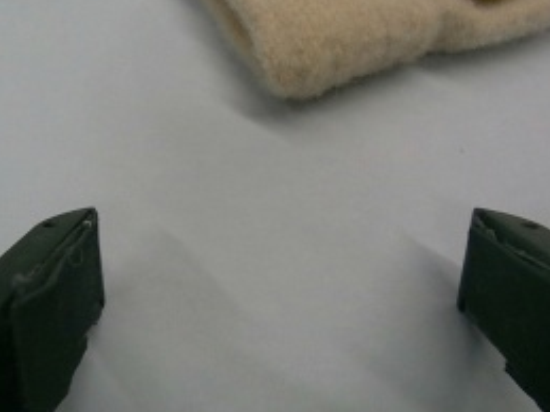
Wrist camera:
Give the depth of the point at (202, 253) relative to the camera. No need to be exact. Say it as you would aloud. eleven centimetres
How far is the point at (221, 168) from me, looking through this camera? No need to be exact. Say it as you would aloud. twelve centimetres
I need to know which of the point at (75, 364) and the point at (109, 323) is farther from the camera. the point at (109, 323)
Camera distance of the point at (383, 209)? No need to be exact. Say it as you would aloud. twelve centimetres
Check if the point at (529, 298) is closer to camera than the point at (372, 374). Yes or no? yes
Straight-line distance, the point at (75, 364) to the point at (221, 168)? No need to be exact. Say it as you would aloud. six centimetres
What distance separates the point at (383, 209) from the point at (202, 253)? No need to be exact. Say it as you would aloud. five centimetres
